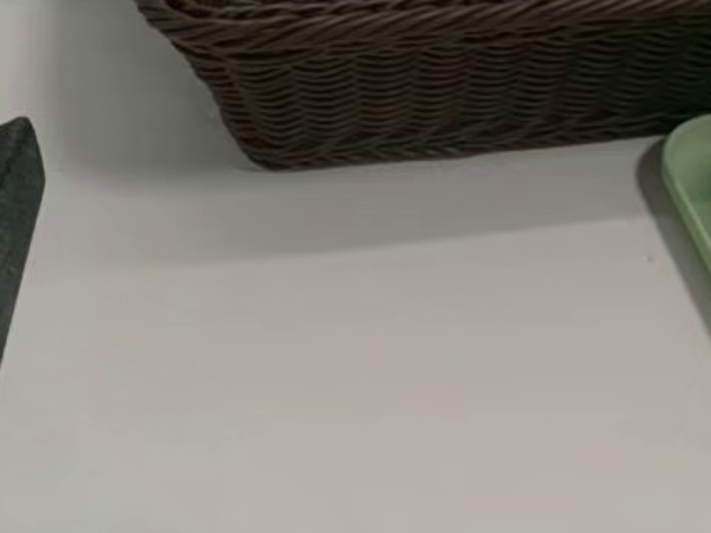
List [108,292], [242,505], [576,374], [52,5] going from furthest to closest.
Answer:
[52,5] → [108,292] → [576,374] → [242,505]

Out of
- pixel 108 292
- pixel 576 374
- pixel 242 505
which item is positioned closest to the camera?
pixel 242 505

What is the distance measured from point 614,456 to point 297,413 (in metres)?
0.107

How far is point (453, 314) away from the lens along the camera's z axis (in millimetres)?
406

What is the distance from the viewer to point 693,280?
0.416 metres

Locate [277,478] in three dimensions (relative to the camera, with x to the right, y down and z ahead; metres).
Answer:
(-0.025, 0.069, 0.360)

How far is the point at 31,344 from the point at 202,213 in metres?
0.088

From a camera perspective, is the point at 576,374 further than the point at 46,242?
No

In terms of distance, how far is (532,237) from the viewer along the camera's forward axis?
43.2 centimetres

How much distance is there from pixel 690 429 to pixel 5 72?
34.7cm

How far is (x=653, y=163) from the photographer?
1.512ft

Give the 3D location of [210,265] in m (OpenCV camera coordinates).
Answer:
(-0.057, -0.001, 0.425)

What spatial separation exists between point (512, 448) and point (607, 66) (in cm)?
15.5

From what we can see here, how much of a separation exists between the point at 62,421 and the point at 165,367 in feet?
0.129

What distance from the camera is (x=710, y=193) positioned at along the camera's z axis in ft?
1.455

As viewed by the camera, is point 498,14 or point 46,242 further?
point 46,242

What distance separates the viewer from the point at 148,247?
0.431 metres

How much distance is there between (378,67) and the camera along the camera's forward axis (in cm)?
40.0

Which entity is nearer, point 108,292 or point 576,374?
point 576,374

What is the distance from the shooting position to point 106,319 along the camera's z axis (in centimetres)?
40.7

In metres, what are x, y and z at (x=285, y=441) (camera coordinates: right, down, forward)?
(-0.023, 0.058, 0.370)

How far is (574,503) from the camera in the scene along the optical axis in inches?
13.88

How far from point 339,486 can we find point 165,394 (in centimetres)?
7.2
